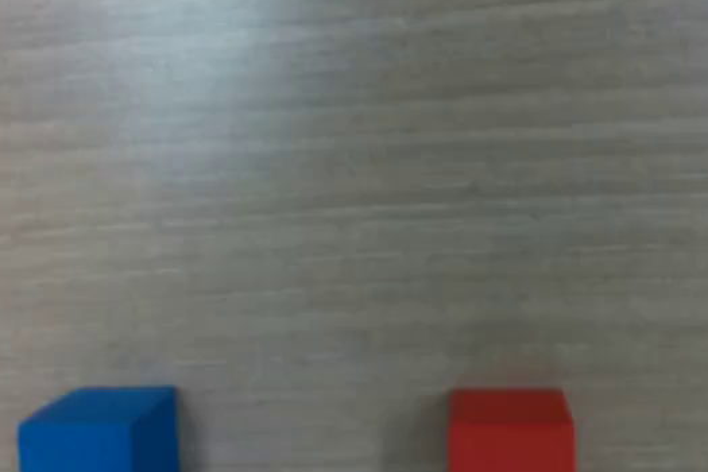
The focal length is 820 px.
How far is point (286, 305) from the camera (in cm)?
19.4
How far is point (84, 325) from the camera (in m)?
0.200
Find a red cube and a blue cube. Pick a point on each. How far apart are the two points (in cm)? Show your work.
Red cube: at (513, 463), depth ≈ 16.6 cm
Blue cube: at (99, 460), depth ≈ 17.4 cm
Offset in the image plane ≈ 8.6 cm
Depth offset = 17.4 - 16.6 = 0.8 cm
Total distance = √(offset in the image plane² + depth offset²) = √(8.6² + 0.8²) = 8.6 cm
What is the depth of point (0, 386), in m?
0.204
